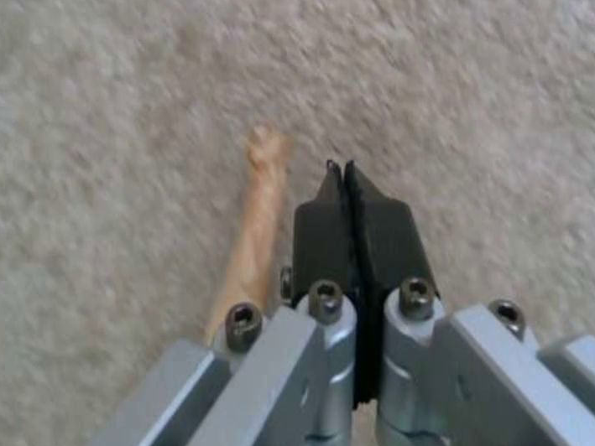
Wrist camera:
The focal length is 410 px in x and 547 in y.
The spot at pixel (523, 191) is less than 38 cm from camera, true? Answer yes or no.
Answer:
Yes.
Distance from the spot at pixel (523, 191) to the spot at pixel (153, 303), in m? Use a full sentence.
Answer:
The straight-line distance between the spot at pixel (153, 303) and the spot at pixel (523, 191) is 0.148 m.
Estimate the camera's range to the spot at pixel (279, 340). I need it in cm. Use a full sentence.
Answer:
From the lens, the spot at pixel (279, 340) is about 7.9 cm away.
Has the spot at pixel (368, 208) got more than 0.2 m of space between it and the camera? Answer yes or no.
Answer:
No.
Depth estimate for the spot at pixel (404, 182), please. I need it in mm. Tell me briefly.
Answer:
The spot at pixel (404, 182) sits 160 mm from the camera.
